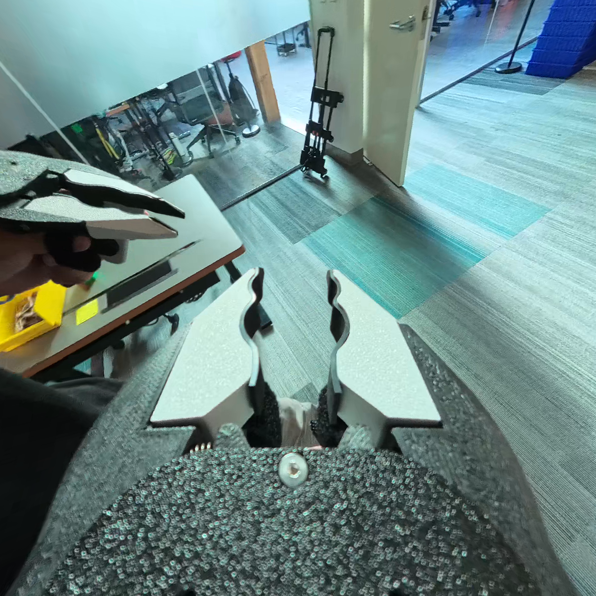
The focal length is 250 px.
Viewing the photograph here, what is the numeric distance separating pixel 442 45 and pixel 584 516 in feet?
16.993

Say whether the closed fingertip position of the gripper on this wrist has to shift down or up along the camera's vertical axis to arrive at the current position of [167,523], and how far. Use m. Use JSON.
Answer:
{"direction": "down", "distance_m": 0.054}

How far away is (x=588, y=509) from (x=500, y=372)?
1.556 feet

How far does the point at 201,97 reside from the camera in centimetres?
273.5

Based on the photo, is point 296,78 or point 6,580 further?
point 296,78

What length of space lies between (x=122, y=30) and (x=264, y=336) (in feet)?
6.122

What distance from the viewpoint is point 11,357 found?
0.849 meters

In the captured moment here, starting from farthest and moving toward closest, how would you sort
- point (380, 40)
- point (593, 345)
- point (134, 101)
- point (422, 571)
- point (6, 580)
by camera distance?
point (134, 101) > point (380, 40) > point (593, 345) > point (6, 580) > point (422, 571)

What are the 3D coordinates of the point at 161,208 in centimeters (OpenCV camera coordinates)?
(-13.2, -8.6, 24.2)

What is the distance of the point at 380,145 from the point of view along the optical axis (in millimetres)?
2022

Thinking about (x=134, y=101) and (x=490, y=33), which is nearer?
(x=134, y=101)

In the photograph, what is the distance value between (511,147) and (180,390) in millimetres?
2867

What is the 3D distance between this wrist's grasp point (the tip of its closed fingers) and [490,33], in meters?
5.541

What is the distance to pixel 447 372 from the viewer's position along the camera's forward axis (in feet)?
0.245

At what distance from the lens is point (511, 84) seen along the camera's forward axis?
2552 mm

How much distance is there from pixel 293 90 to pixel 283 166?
211.8 centimetres

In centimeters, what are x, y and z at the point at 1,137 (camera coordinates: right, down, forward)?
(-164.9, -89.0, 139.0)

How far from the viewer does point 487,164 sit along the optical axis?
76.35 inches

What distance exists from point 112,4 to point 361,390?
2210 millimetres

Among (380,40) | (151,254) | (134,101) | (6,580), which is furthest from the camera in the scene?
(134,101)

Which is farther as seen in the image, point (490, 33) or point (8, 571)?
point (490, 33)

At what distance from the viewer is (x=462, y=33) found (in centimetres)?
364.8

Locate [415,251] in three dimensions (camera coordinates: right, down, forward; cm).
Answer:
(75.9, -29.7, 161.0)

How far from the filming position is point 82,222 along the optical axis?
195 mm

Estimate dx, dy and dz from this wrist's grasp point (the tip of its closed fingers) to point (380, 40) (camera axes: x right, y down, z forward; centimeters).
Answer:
(51.1, -158.6, 140.3)

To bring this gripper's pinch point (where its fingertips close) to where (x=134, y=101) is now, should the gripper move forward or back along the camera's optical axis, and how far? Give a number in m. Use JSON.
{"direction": "forward", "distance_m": 2.482}

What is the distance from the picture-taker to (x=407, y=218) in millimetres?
1798
